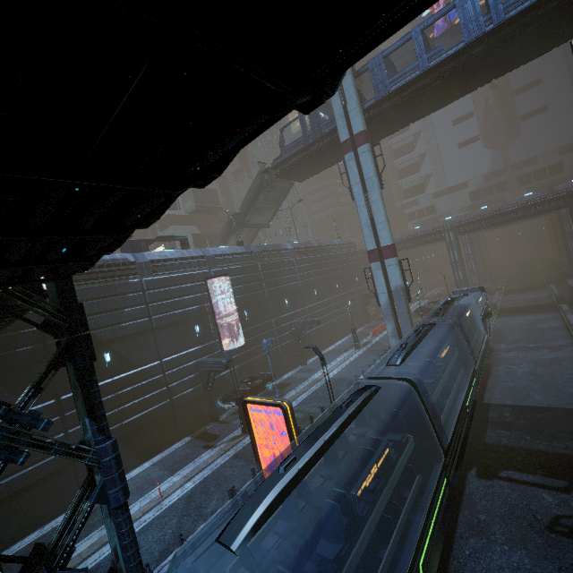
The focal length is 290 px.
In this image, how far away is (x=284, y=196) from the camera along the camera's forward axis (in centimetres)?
3478

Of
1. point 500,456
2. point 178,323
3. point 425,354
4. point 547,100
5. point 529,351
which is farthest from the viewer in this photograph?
point 547,100

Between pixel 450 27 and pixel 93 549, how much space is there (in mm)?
106456

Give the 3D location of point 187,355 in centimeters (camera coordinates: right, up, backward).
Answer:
(-761, -534, -2203)

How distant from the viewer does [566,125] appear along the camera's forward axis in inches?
2404

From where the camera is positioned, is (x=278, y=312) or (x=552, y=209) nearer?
(x=278, y=312)

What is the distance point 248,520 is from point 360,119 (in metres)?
24.8

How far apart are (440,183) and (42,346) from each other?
87996mm

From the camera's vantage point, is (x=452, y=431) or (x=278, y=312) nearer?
(x=452, y=431)

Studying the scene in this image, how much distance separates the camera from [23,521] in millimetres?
14242

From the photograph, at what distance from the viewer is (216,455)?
1739 cm

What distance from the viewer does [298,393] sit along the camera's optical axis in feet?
78.5

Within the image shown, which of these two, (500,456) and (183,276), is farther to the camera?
(183,276)

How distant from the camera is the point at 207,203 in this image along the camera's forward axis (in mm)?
47531

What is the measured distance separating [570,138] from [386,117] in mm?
67193

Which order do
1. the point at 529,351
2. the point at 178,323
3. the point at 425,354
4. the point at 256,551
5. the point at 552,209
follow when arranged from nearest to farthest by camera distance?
1. the point at 256,551
2. the point at 425,354
3. the point at 178,323
4. the point at 529,351
5. the point at 552,209

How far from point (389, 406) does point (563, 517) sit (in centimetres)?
703

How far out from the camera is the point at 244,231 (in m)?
37.0

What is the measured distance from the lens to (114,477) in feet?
19.6

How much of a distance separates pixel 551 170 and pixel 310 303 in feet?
225

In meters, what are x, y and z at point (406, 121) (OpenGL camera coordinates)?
(10.28, 14.10, -24.45)

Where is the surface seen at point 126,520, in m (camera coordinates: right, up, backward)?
(-3.39, -4.96, -6.07)

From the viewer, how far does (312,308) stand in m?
35.4
